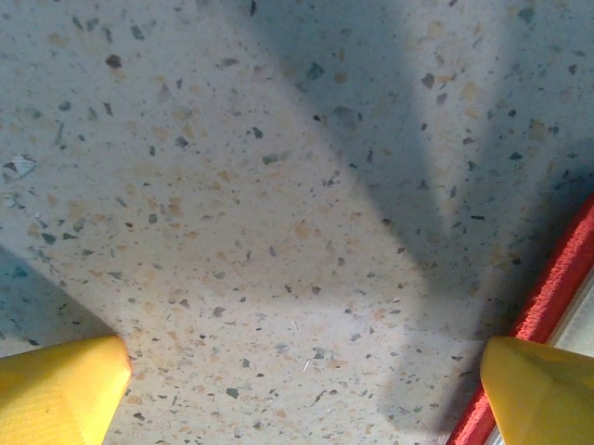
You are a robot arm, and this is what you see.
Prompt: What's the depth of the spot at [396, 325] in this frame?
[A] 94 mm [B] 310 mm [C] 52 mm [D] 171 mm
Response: [A]

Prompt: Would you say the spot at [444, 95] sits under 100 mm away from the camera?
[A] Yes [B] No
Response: [A]

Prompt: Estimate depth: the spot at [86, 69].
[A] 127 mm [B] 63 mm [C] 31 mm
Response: [B]

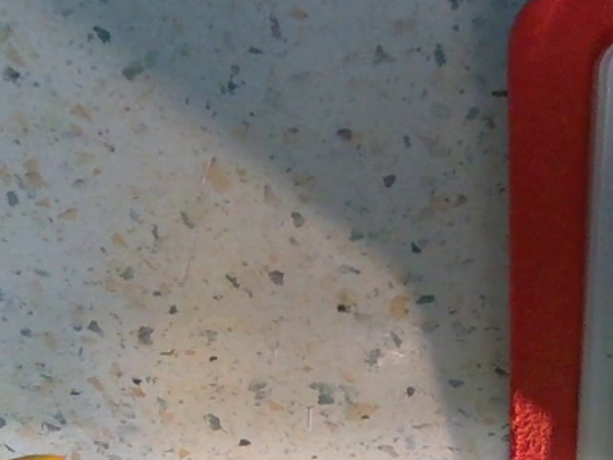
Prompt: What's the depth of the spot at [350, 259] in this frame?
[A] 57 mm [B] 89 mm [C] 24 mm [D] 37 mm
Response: [B]

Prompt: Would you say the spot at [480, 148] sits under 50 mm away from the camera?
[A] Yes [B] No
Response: [B]

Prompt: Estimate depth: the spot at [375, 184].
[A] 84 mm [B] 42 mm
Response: [A]

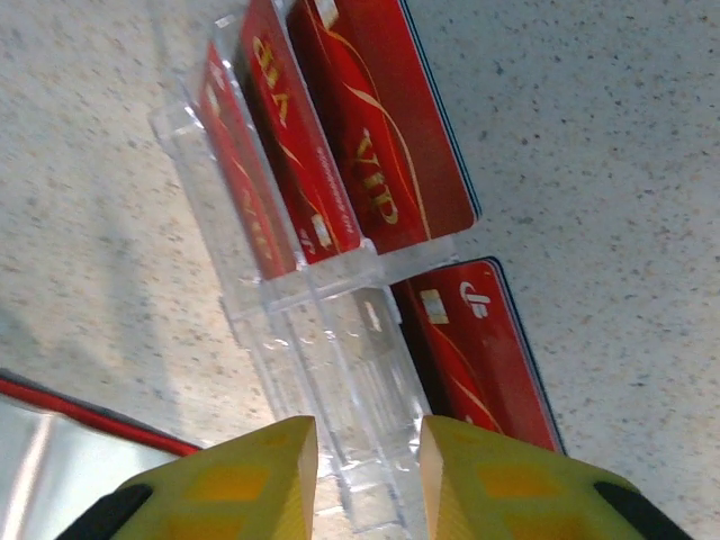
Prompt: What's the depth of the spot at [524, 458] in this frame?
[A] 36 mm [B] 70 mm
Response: [B]

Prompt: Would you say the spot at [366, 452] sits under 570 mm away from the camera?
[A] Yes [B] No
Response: [A]

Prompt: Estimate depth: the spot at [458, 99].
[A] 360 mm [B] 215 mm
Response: [B]

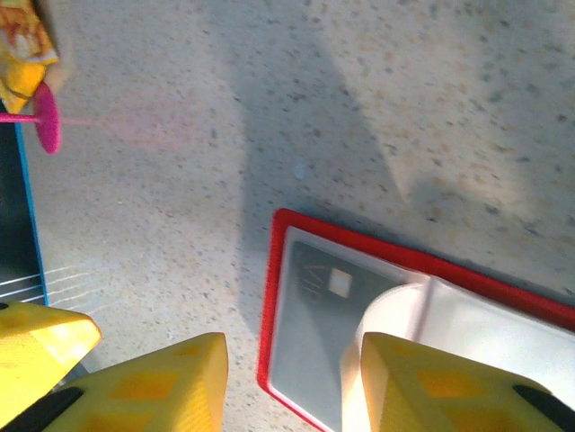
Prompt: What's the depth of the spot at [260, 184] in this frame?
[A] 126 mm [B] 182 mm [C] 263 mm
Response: [B]

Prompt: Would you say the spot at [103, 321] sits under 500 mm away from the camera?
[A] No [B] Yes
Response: [B]

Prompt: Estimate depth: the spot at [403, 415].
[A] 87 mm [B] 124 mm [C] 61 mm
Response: [C]

